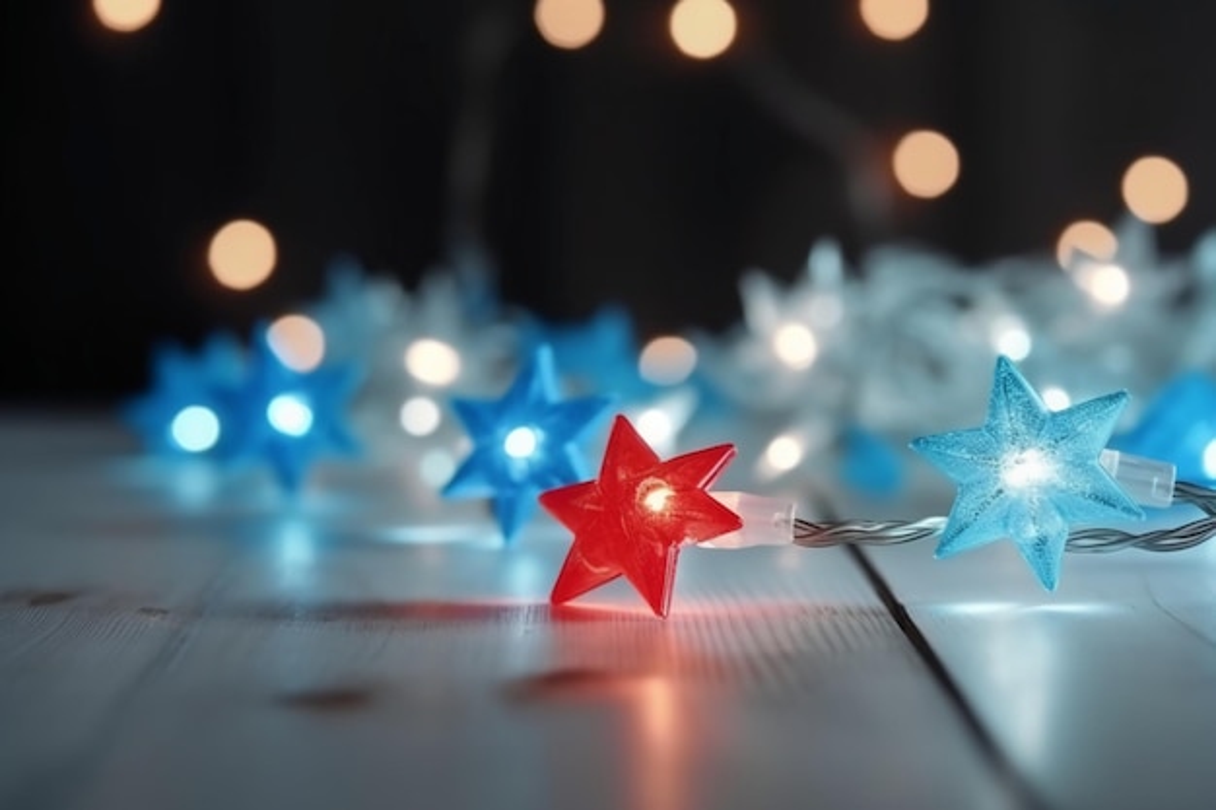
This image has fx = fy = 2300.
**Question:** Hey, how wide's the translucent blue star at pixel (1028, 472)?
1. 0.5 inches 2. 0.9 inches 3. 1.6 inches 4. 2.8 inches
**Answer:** 3

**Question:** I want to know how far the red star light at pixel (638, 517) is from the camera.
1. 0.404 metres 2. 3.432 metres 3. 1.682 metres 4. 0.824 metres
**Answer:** 1

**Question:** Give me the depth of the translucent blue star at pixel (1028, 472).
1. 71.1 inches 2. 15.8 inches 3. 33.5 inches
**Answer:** 2

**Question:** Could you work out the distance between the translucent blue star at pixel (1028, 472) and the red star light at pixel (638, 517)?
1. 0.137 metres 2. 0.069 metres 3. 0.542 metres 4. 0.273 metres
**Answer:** 2

